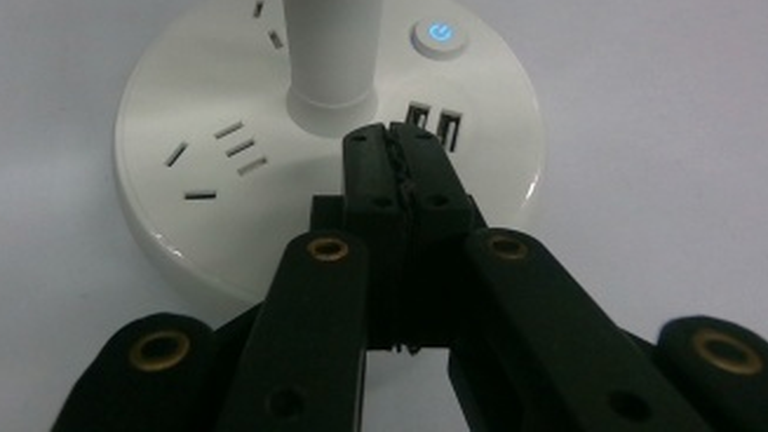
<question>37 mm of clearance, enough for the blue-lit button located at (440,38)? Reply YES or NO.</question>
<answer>YES.</answer>
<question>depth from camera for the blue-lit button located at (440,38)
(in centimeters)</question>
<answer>The camera is 15.1 cm from the blue-lit button located at (440,38).</answer>
